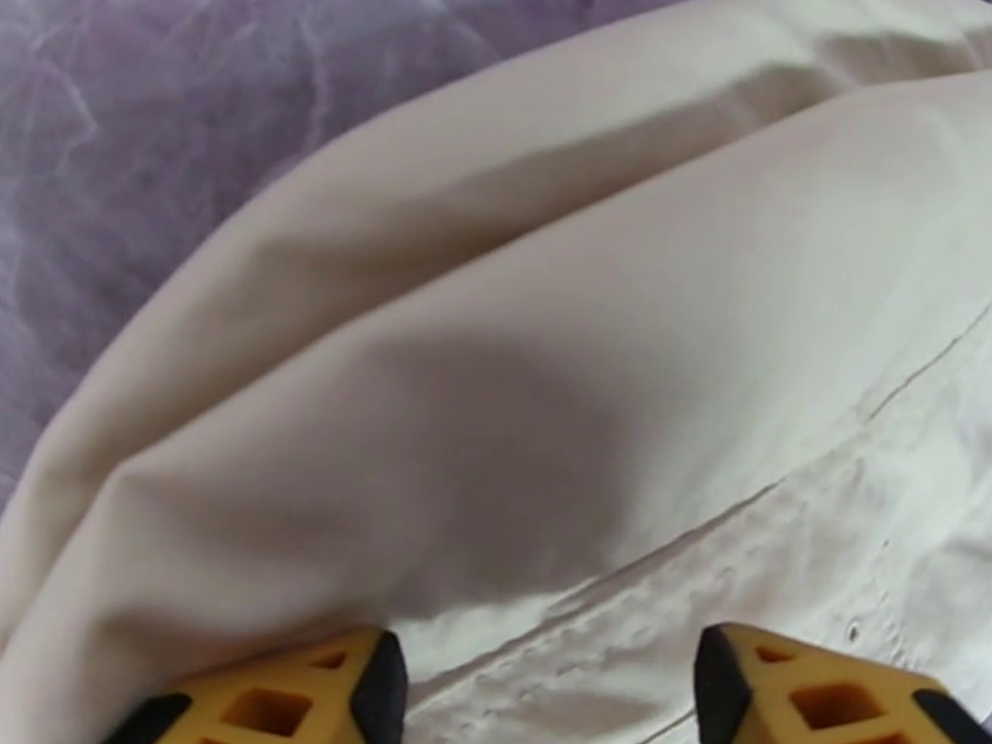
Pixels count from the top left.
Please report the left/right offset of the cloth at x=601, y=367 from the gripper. 0.004 metres right to line up with the cloth at x=601, y=367.
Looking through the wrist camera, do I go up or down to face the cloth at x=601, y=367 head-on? Up.
